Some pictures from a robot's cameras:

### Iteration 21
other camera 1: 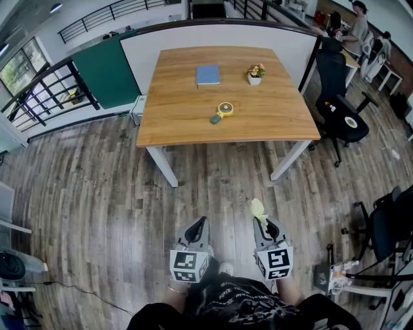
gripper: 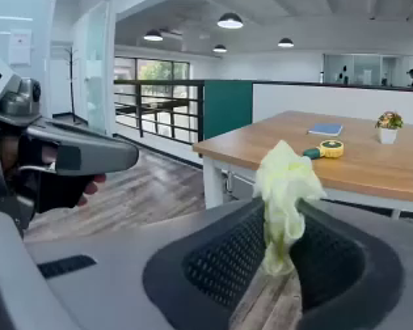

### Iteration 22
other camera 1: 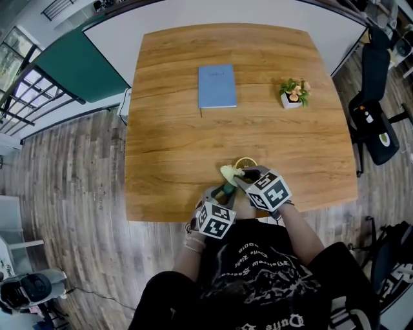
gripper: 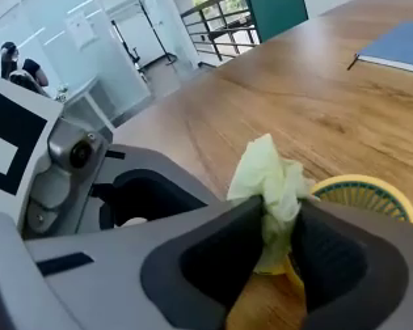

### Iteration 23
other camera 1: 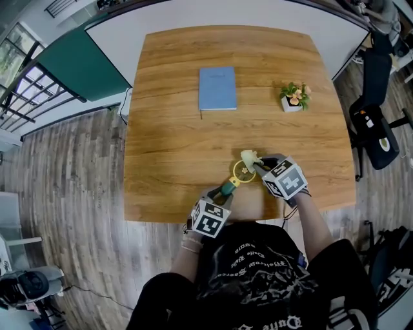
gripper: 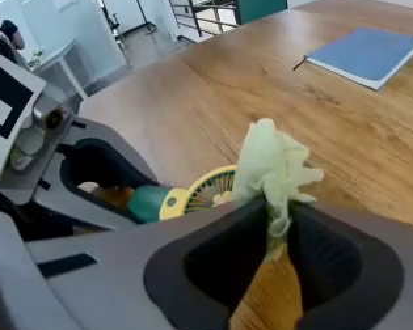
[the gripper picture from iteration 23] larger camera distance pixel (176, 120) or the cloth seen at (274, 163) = Pixel (176, 120)
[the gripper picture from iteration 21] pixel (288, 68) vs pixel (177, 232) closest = Pixel (177, 232)
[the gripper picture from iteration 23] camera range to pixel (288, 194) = 0.10 m
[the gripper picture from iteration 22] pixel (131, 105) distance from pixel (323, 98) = 3.65 m
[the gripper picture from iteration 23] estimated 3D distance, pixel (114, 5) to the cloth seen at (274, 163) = 5.58 m
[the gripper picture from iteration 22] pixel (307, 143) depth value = 0.19 m
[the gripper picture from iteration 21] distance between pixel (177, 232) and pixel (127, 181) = 2.49 m
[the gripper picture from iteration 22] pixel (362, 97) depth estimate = 0.18 m
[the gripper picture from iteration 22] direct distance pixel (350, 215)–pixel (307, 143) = 0.13 m
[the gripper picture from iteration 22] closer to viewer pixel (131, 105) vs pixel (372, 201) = Pixel (372, 201)
